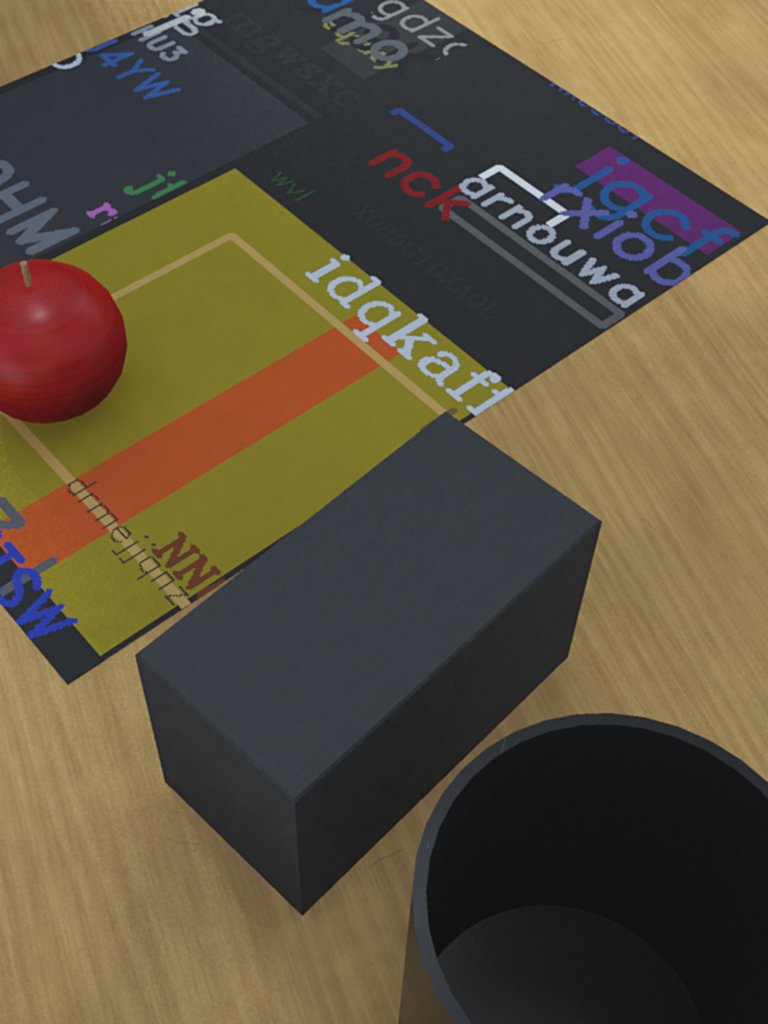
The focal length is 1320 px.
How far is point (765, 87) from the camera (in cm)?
66.4
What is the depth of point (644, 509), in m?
0.495
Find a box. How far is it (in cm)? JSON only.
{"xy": [367, 654], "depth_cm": 36.1}
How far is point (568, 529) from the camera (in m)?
0.389
